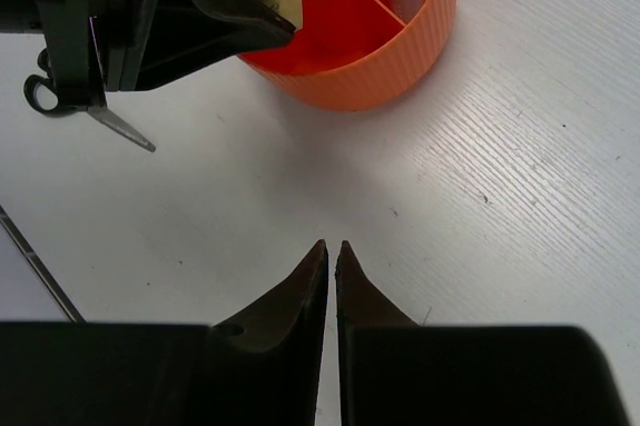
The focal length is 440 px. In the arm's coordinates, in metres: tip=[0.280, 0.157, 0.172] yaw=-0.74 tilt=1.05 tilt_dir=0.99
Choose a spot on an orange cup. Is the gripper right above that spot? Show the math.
Orange cup: at (386, 62)
Spot straight below the gripper: (403, 258)
Error right in the picture ~ 0.005 m (measured parallel to the ground, though from here the point appears left of the landing spot)
Error up in the picture ~ 0.103 m
Picture right, in the arm's axes = (cos(yaw), sin(yaw)) = (cos(-0.74), sin(-0.74)) = (0.738, -0.674)
Picture up, in the arm's axes = (-sin(yaw), cos(yaw)) = (0.674, 0.738)
Move = error right * picture right + error up * picture up = 0.005 * (0.738, -0.674) + 0.103 * (0.674, 0.738) = (0.073, 0.073) m
Target = tip + move = (0.280, 0.157) + (0.073, 0.073) = (0.353, 0.230) m
Length of the move = sqrt(0.073**2 + 0.073**2) = 0.103 m
Lined up (within 0.02 m)? 0.103 >= 0.02, so no
